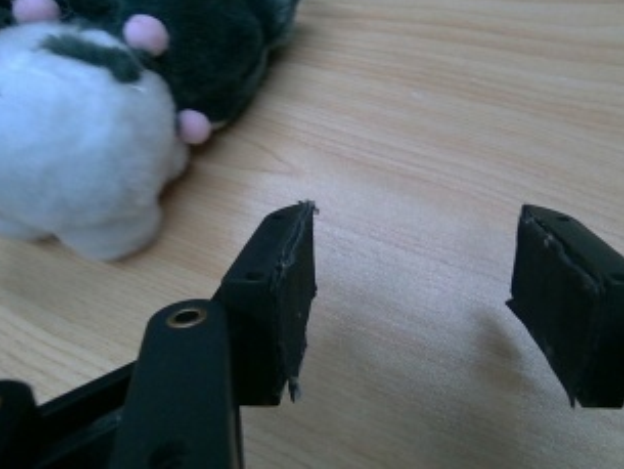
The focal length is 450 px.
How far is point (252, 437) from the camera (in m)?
0.100
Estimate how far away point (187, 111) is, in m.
0.123
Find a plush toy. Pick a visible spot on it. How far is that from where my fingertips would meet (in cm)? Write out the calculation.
Where the fingertips would meet: pixel (413, 249), depth: about 11.2 cm
Plush toy: pixel (66, 152), depth: about 9.0 cm
Ahead = object depth - fingertip depth = 9.0 - 11.2 = -2.2 cm
Right of the fingertips: about -7.2 cm
Down from the fingertips: about -2.1 cm
Distance = sqrt(ahead^2 + right^2 + down^2) = sqrt((-2.2)^2 + (-7.2)^2 + (-2.1)^2) = 7.8 cm
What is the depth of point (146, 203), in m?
0.113
